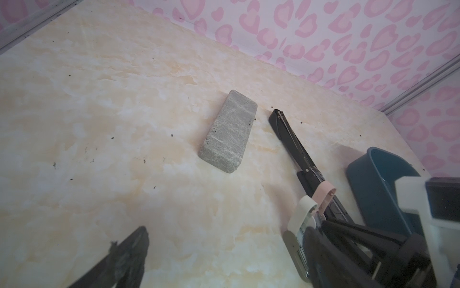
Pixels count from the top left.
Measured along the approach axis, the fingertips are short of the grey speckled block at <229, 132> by 18.6 cm.
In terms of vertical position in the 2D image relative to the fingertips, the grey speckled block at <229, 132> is further up.
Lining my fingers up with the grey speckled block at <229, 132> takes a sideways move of 1.2 cm to the right.
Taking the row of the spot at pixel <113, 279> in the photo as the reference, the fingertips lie above it.
